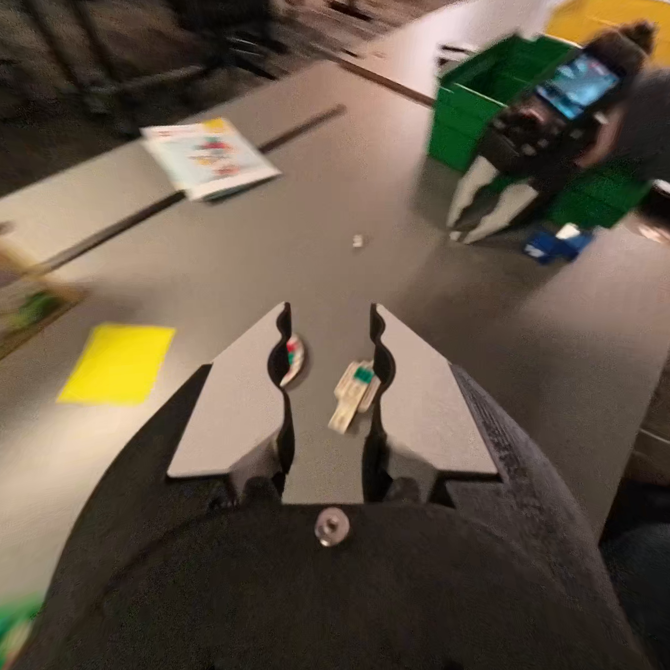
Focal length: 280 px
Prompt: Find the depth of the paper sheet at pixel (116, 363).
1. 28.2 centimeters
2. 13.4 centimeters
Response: 1.

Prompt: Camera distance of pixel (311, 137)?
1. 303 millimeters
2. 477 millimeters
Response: 2.

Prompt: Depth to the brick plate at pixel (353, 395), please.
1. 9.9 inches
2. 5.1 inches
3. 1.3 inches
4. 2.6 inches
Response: 1.

